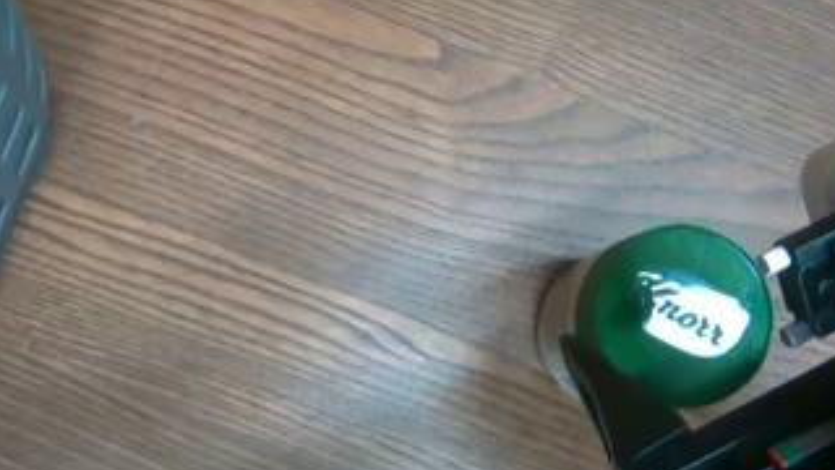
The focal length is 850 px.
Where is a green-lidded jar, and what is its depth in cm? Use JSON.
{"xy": [664, 301], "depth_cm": 29.3}
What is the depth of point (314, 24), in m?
0.380
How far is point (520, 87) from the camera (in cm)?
38.6
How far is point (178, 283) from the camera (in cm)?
36.5
